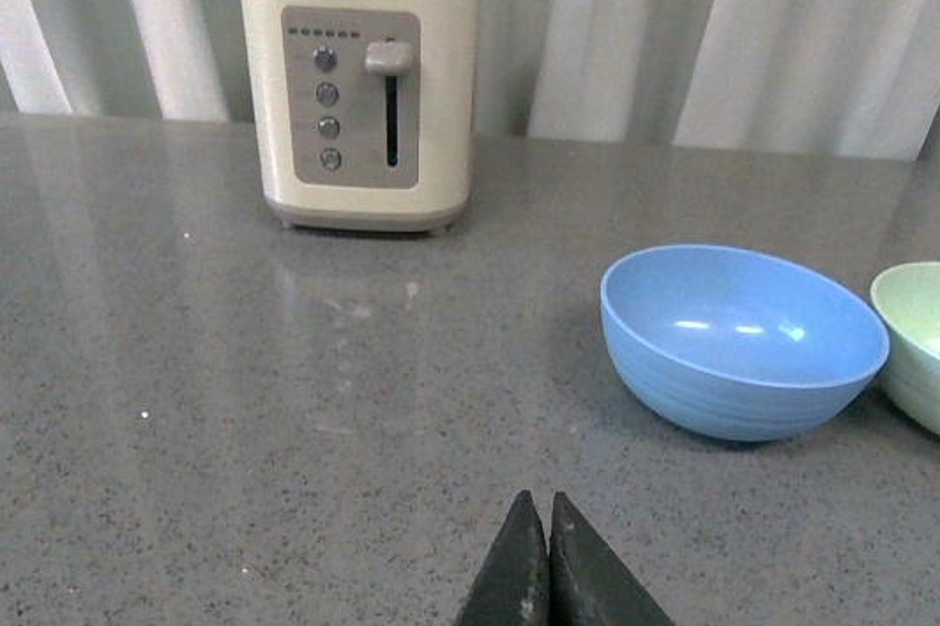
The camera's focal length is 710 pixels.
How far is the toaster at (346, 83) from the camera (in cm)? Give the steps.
Physical size ≈ 14.5 cm
Edge pixels: (251, 83), (472, 83)
Size in pixels = 472 − 251 = 221 px
Depth = focal length × physical size / size in pixels = 710 × 14.5 / 221 = 46.6 cm
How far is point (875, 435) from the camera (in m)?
0.353
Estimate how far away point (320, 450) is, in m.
0.327
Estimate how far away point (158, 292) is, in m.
0.447
